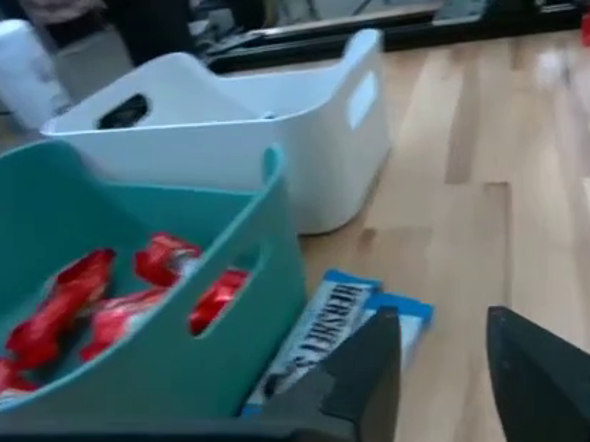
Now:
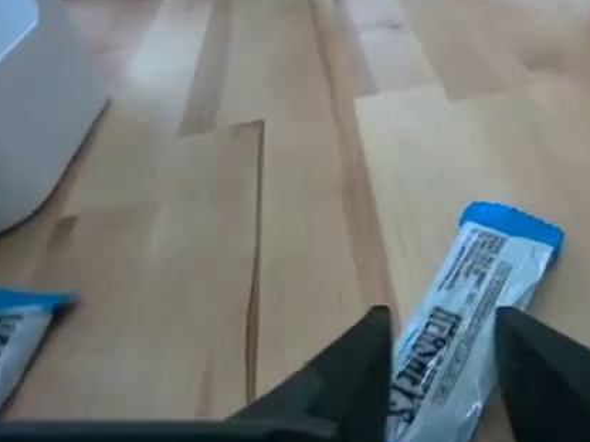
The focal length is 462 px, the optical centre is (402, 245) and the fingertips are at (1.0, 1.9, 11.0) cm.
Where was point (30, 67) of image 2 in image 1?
[367, 126]
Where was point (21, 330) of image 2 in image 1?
[361, 298]
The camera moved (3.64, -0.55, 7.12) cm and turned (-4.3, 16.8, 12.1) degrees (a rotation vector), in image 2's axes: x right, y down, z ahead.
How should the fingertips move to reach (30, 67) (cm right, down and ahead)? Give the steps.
Same point in image 1: (367, 126)
Lens distortion: small
With the camera's turn undone = (367, 126) rotated by (4.3, -16.8, -12.1) degrees = (190, 104)
Disparity in x = 190 - 30 = 160 px
Pixels from centre = 190 - 402 = -212 px
Depth = (focal length * move right - pixels from centre * move ahead) / disparity = (462 * 3.64 - (-212) * 7.12) / 160 = (1681.68 - (-1509.44)) / 160 = 3191.12 / 160 = 19.9 cm
Right of the camera ~ -16.3 cm
Down from the camera ~ -7.8 cm
Offset = (right, down, depth) - fingertips = (-16.3, -7.8, 19.9) - (1.0, 1.9, 11.0) = (-17.3, -9.7, 8.9) cm
Between the fingers? no
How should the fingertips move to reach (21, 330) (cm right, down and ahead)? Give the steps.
Same point in image 1: (361, 298)
Lens distortion: small
With the camera's turn undone = (361, 298) rotated by (4.3, -16.8, -12.1) degrees = (228, 288)
Disparity in x = 228 - 21 = 207 px
Pixels from centre = 228 - 402 = -174 px
Depth = (focal length * move right - pixels from centre * move ahead) / disparity = (462 * 3.64 - (-174) * 7.12) / 207 = (1681.68 - (-1238.88)) / 207 = 2920.56 / 207 = 14.1 cm
Right of the camera ~ -11.8 cm
Down from the camera ~ 2.7 cm
Offset = (right, down, depth) - fingertips = (-11.8, 2.7, 14.1) - (1.0, 1.9, 11.0) = (-12.8, 0.8, 3.1) cm
Between the fingers? no
